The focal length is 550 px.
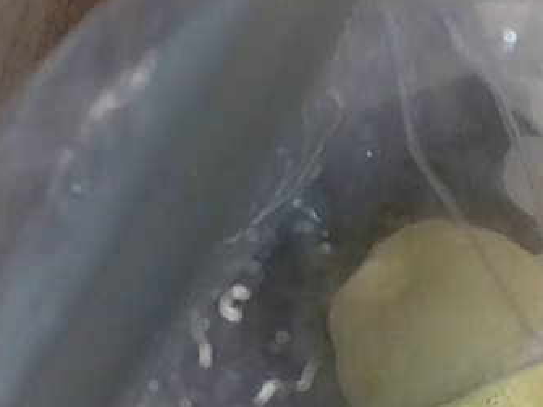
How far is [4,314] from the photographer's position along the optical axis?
0.496 feet

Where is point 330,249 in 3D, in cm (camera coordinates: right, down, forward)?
(1.8, 1.4, 16.8)

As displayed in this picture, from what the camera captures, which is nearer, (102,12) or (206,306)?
(102,12)

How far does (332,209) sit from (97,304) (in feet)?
0.253

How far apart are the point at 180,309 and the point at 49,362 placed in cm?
4.5

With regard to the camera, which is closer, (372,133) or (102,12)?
(102,12)

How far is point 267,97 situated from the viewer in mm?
159

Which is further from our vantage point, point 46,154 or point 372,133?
point 372,133

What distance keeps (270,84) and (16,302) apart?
100 mm

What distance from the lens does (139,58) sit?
0.148 meters

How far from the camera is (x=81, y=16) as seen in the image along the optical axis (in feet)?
0.467

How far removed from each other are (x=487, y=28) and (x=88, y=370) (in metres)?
0.172

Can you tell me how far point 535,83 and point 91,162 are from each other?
150 mm

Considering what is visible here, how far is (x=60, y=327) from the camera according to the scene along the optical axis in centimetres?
15.6

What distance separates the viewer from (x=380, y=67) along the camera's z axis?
0.540 feet

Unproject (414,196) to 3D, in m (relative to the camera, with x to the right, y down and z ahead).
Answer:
(0.045, -0.002, 0.170)

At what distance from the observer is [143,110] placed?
15.1 cm

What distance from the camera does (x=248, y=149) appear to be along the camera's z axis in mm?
160

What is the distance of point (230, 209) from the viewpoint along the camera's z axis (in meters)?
0.162

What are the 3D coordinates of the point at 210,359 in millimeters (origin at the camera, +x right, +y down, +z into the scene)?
(-20, 49, 169)

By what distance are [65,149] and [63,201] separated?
0.015m
